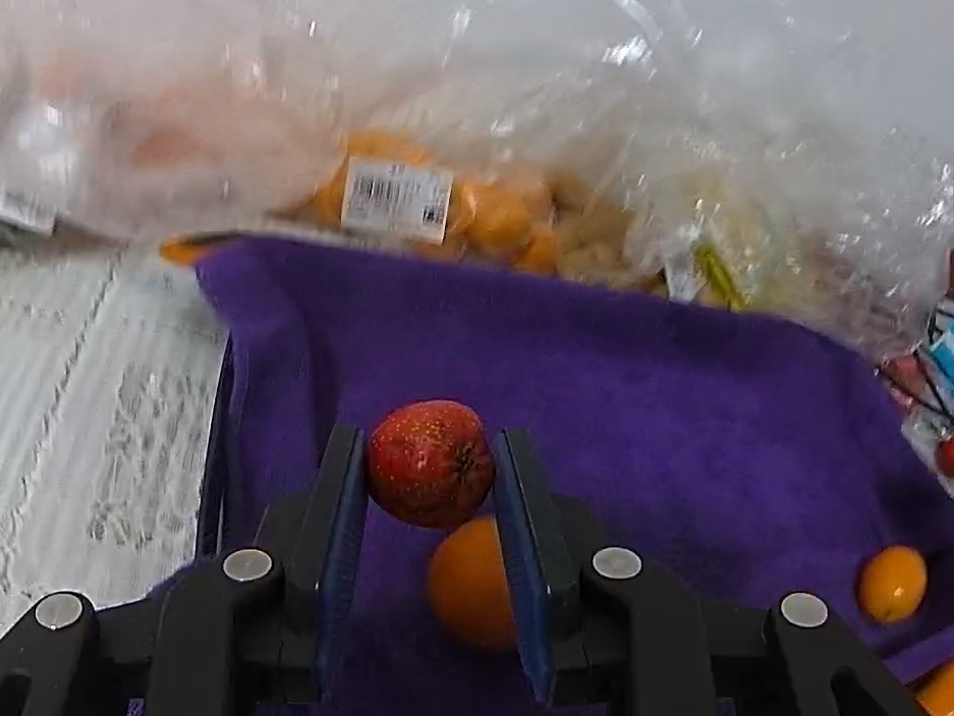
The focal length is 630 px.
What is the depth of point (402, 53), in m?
0.199
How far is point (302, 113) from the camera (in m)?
0.214
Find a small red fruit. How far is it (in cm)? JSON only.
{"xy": [430, 469], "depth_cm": 10.9}
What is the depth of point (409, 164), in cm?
32.0
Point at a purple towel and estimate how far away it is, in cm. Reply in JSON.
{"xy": [741, 450], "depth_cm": 26.7}
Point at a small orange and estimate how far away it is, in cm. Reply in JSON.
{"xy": [894, 579], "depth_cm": 18.3}
